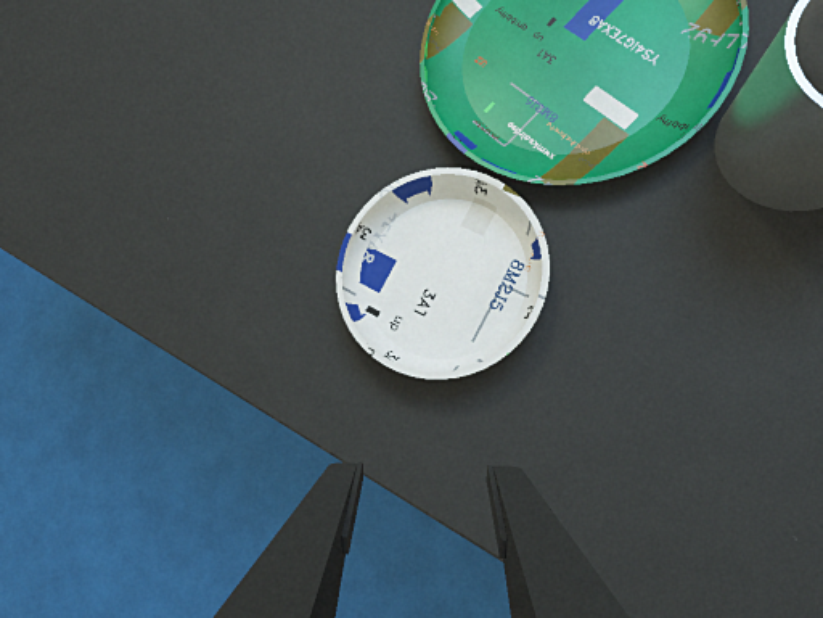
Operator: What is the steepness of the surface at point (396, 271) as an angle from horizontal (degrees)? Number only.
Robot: 0
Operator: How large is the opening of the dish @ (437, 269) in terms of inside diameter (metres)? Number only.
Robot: 0.11
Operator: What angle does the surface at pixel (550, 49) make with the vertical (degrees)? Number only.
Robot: 90
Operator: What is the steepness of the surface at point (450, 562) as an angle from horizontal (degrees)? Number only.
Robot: 0
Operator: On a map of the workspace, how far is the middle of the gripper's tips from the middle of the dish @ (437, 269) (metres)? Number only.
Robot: 0.09
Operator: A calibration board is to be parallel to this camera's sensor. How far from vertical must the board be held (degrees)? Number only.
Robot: 72
